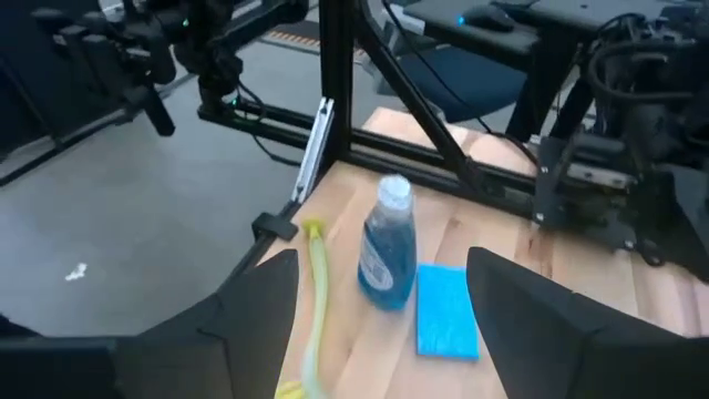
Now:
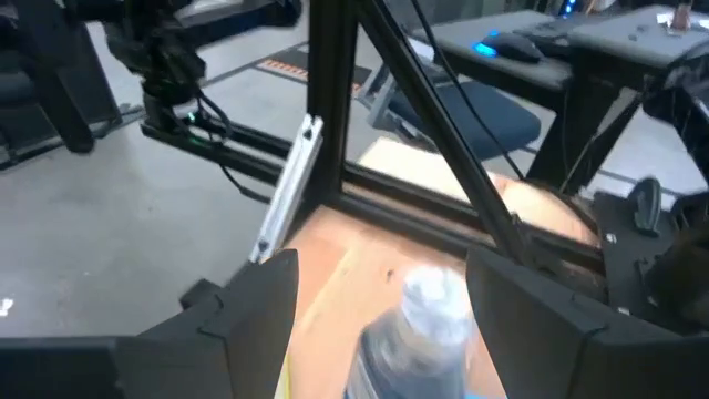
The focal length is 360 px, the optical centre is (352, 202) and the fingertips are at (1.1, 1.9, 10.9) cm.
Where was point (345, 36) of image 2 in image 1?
[344, 32]
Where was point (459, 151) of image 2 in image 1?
[425, 116]
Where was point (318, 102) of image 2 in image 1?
[329, 86]
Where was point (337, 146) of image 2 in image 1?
[345, 118]
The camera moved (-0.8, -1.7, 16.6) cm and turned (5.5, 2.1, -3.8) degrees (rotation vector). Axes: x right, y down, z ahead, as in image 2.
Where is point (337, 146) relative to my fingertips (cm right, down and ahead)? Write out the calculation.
Same point in image 1: (345, 118)
Lens distortion: small
With the camera's turn undone = (345, 118) rotated by (-5.5, -2.1, 3.8) degrees = (336, 153)
Disparity in y = 153 − 146 = 7 px, too small to triangulate
Depth ≈ 36.6 cm
Right of the camera = (x − centre x) × depth ÷ focal length = (337 − 352) × 36.6 ÷ 360 = -1.5 cm
Down from the camera = (y − centre y) × depth ÷ focal length = (146 − 202) × 36.6 ÷ 360 = -5.7 cm
From the fingertips = (right, down, depth) − fingertips = (-1.5, -5.7, 36.6) − (1.1, 1.9, 10.9) = (-2.6, -7.6, 25.7) cm
If I closed now, would that point be between the fingertips? no
